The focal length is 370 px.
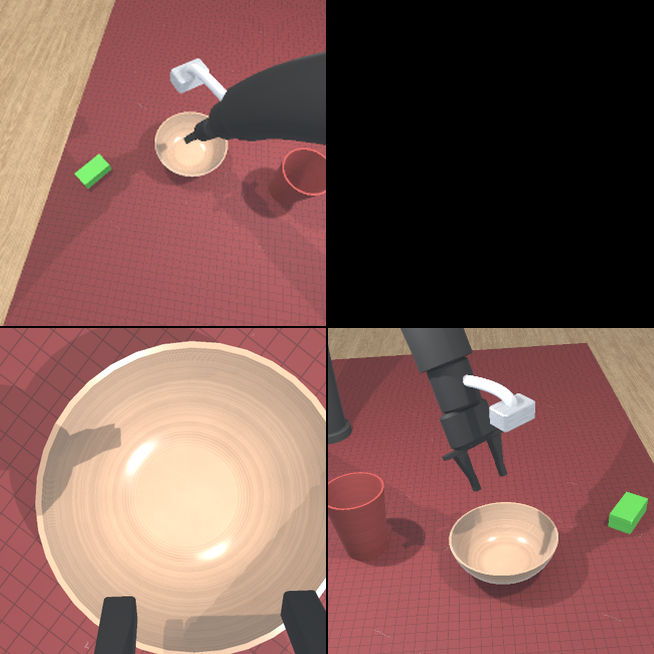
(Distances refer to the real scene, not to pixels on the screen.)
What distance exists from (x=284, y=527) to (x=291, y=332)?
120mm

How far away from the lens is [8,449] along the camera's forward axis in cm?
23.4

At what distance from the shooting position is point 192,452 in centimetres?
22.8

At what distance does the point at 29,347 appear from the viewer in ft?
0.758

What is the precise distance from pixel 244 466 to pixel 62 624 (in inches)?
5.99

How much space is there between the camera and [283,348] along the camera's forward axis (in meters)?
0.229

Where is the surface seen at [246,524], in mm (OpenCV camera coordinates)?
(51, 21, 228)

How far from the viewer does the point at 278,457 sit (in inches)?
8.40

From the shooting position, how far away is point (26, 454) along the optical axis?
234 millimetres

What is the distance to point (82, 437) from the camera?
0.653 ft

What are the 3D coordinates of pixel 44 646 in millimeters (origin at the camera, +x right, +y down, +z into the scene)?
(-76, 100, 238)

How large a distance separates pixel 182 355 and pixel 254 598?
134 mm

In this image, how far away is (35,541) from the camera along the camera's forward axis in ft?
0.773

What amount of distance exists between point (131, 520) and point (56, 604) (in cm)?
7.4

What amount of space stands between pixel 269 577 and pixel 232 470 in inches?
2.60

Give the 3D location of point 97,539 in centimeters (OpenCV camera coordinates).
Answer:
(-3.8, 2.8, 21.5)

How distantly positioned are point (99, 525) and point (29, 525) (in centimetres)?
5.1

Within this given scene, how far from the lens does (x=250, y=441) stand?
0.220 metres
